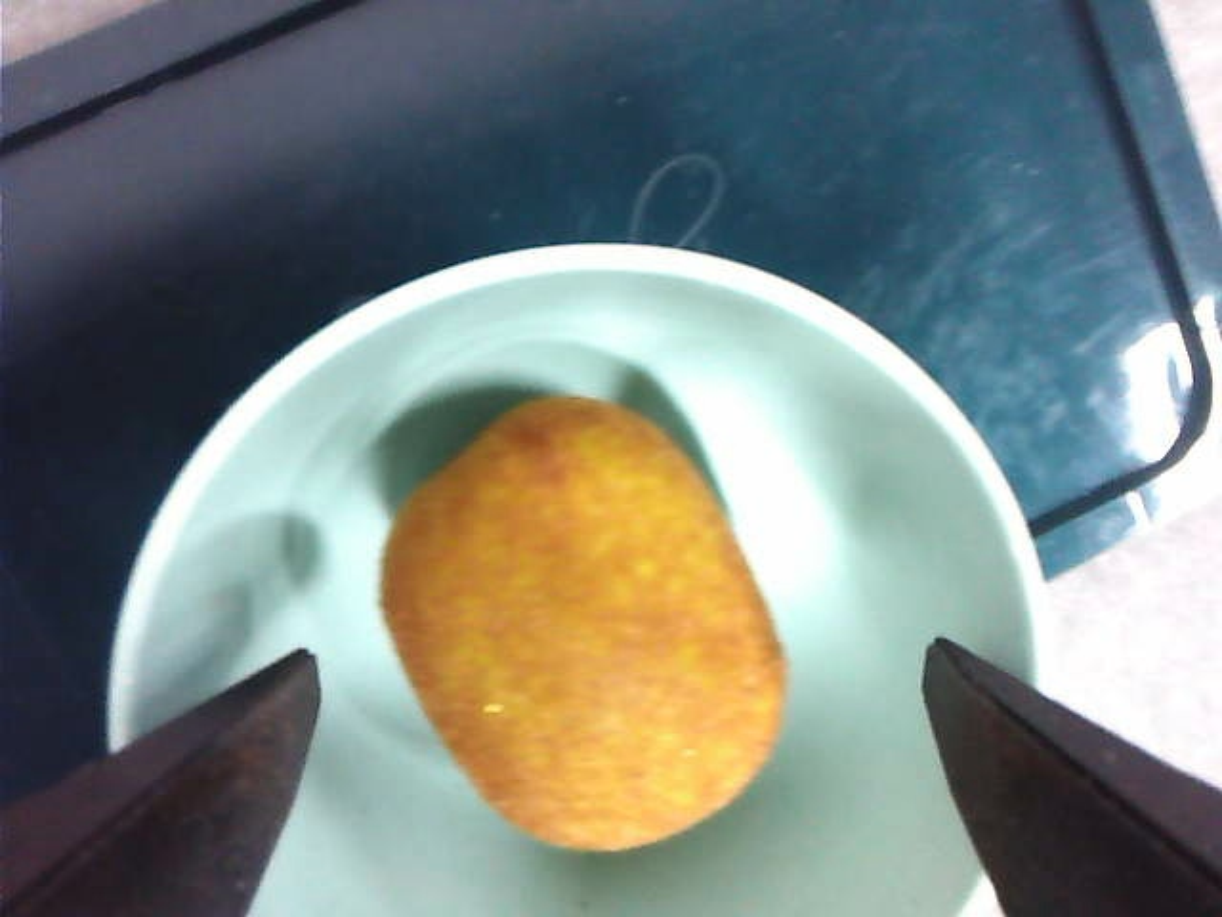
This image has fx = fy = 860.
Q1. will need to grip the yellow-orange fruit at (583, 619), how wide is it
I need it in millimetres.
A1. About 54 millimetres, judging by the image.

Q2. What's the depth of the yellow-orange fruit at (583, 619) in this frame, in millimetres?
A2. 123 millimetres.

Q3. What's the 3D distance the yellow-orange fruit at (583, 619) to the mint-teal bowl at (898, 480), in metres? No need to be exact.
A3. Estimated: 0.05 metres.

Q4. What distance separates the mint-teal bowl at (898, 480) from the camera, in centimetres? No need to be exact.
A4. The camera is 13 centimetres from the mint-teal bowl at (898, 480).

